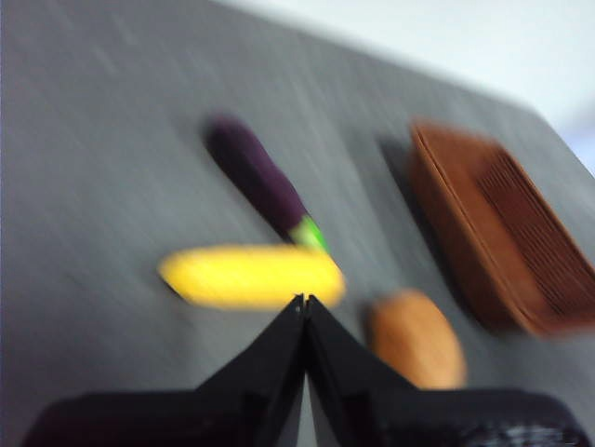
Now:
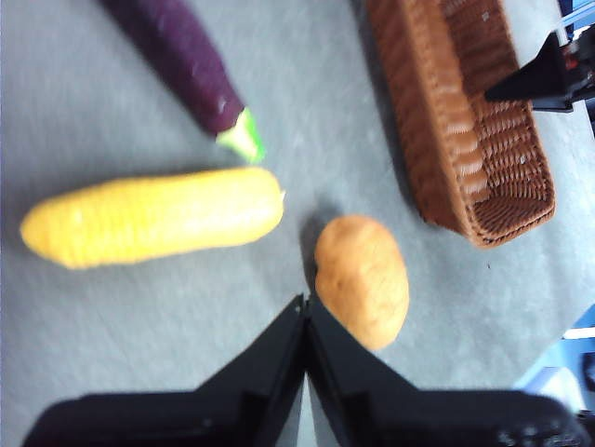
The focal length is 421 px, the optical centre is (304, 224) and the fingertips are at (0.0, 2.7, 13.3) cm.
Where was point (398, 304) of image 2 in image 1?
[451, 361]
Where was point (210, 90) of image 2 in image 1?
[283, 202]
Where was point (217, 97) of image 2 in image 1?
[287, 206]
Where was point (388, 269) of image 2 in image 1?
[437, 330]
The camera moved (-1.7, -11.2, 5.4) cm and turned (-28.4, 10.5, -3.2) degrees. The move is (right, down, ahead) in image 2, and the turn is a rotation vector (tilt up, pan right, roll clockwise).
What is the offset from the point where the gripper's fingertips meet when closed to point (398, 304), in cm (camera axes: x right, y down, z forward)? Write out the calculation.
Match in image 1: (451, 361)
Lens distortion: small
With the camera's turn undone = (451, 361) rotated by (28.4, -10.5, 3.2) degrees = (362, 151)
Disparity in y = 151 − 304 = -153 px
Pixels from centre = 151 − 224 = -73 px
Depth = (focal length × move down − pixels from centre × move ahead) ÷ disparity = (421 × (-11.2) − (-73) × 5.4) ÷ (-153) = (-4715.2 − (-394.2)) ÷ (-153) = -4321 ÷ (-153) = 28.2 cm
Right of the camera = (x − centre x) × depth ÷ focal length = (398 − 304) × 28.2 ÷ 421 = 6.3 cm
Down from the camera = (y − centre y) × depth ÷ focal length = (304 − 224) × 28.2 ÷ 421 = 5.4 cm
Offset = (right, down, depth) − fingertips = (6.3, 5.4, 28.2) − (0.0, 2.7, 13.3) = (6.3, 2.7, 14.9) cm
Is that point where the fingertips would close? no
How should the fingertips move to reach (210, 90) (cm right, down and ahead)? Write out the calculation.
Match in image 1: (283, 202)
Lens distortion: small
With the camera's turn undone = (283, 202) rotated by (28.4, -10.5, 3.2) degrees = (200, -42)
Disparity in y = -42 − 90 = -132 px
Pixels from centre = -42 − 224 = -266 px
Depth = (focal length × move down − pixels from centre × move ahead) ÷ disparity = (421 × (-11.2) − (-266) × 5.4) ÷ (-132) = (-4715.2 − (-1436.4)) ÷ (-132) = -3278.8 ÷ (-132) = 24.8 cm
Right of the camera = (x − centre x) × depth ÷ focal length = (210 − 304) × 24.8 ÷ 421 = -5.5 cm
Down from the camera = (y − centre y) × depth ÷ focal length = (90 − 224) × 24.8 ÷ 421 = -7.9 cm
Offset = (right, down, depth) − fingertips = (-5.5, -7.9, 24.8) − (0.0, 2.7, 13.3) = (-5.5, -10.6, 11.5) cm
Is that point where the fingertips would close? no
